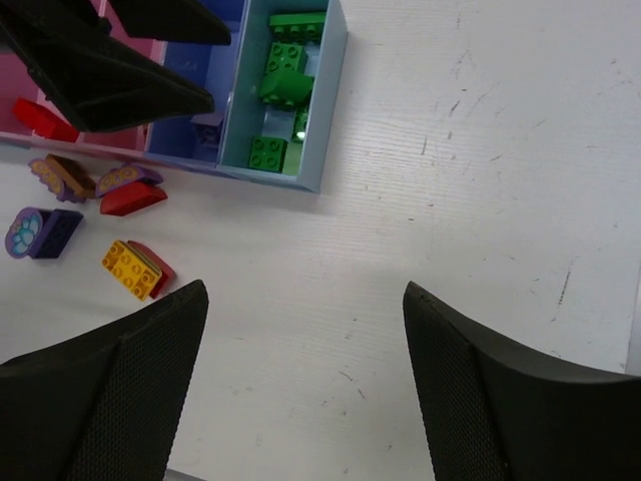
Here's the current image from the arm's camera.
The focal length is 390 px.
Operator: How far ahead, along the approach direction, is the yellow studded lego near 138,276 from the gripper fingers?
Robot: Roughly 14.3 cm.
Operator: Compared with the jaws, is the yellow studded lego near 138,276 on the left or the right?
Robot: Left.
